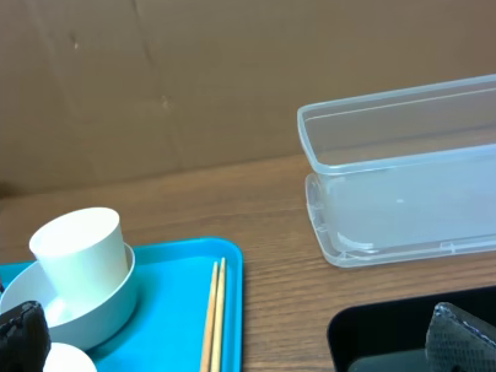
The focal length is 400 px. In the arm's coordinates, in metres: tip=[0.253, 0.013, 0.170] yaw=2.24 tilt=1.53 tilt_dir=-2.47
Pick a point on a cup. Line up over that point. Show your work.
Cup: at (76, 244)
Going straight down, the gripper lands: below the picture
Gap right in the picture ≈ -0.160 m
Gap up in the picture ≈ 0.209 m
Picture right, in the arm's axes = (cos(yaw), sin(yaw)) = (cos(2.24), sin(2.24)) = (-0.620, 0.784)
Picture up, in the arm's axes = (-sin(yaw), cos(yaw)) = (-0.784, -0.620)
Move = gap right * picture right + gap up * picture up = -0.160 * (-0.620, 0.784) + 0.209 * (-0.784, -0.620) = (-0.065, -0.255) m
New position = tip + move = (0.253, 0.013) + (-0.065, -0.255) = (0.188, -0.242) m
Length of the move = sqrt((-0.065)^2 + (-0.255)^2) = 0.263 m
Lined up before the move (within 0.02 m)? 0.263 >= 0.02, so no
